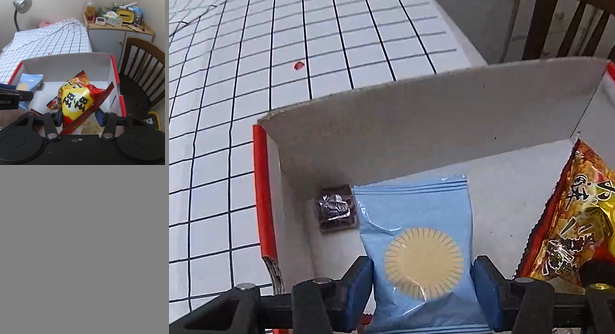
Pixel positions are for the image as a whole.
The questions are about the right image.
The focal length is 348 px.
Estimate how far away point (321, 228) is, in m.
0.27
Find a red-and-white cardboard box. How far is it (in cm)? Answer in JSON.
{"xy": [426, 118], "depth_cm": 25.1}
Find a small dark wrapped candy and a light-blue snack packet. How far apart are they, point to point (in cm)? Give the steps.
Small dark wrapped candy: pixel (335, 209), depth: about 26.5 cm
Light-blue snack packet: pixel (421, 257), depth: about 14.6 cm
Difference in the image plane: about 6.9 cm
Depth difference = 26.5 - 14.6 = 11.9 cm
Straight-line distance = sqrt(difference in the image plane^2 + depth difference^2) = sqrt(6.9^2 + 11.9^2) = 13.8 cm
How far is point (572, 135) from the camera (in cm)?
32.8
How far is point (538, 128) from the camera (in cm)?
30.4
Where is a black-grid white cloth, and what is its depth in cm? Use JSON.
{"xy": [241, 57], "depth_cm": 39.2}
